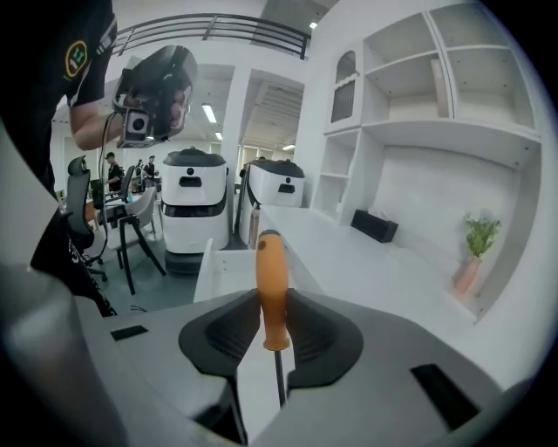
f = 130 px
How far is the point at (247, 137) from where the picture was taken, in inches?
145.6 inches
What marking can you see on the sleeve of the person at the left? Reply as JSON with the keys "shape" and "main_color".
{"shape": "round", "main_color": "yellow"}
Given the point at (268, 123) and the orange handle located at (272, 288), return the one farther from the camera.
the point at (268, 123)
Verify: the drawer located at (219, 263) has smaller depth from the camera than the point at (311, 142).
yes
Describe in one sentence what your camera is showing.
A gripper holds an orange-handled tool above an open drawer beside a white desk with shelves, with a person standing at the left and black-and-white machines and office chairs in the background.
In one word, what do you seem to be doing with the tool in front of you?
Holding
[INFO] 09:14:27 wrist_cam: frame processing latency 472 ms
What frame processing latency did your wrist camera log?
472 ms
